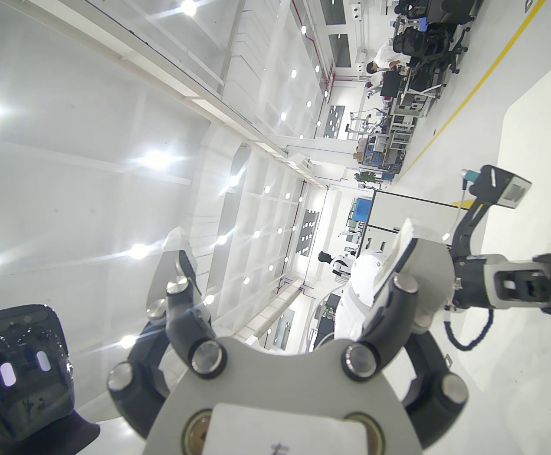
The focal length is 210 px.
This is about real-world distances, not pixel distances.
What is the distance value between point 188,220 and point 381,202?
3284 mm

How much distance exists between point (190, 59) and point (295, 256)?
5766 millimetres

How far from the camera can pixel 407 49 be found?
9.161 feet

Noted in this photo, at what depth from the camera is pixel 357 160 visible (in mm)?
5336

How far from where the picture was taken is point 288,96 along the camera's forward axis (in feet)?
16.793

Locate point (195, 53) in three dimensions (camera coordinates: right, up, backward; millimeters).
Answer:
(-1298, 2818, -3079)

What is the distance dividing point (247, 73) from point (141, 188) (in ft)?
9.919

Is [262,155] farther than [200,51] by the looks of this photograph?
Yes

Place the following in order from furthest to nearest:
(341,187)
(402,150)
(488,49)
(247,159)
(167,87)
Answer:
(341,187) > (402,150) > (247,159) > (167,87) > (488,49)

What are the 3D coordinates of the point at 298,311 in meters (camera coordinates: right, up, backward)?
(0.758, -2.617, -6.664)

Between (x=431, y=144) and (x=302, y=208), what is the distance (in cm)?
404.6

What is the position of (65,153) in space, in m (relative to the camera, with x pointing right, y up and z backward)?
(-2.449, 0.849, -2.206)

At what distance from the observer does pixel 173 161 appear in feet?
11.055

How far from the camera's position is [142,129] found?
9.327 ft

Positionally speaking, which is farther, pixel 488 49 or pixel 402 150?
pixel 402 150

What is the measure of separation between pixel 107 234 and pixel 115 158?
1068 millimetres

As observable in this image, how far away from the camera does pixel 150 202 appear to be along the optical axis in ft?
10.634

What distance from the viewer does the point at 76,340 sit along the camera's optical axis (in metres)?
2.798

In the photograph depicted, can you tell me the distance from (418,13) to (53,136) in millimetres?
4929

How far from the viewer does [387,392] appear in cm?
5.3

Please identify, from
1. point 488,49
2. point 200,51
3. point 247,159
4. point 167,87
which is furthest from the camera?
point 247,159

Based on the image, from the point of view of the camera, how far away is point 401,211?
1.841m

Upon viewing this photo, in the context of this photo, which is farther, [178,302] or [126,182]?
[126,182]
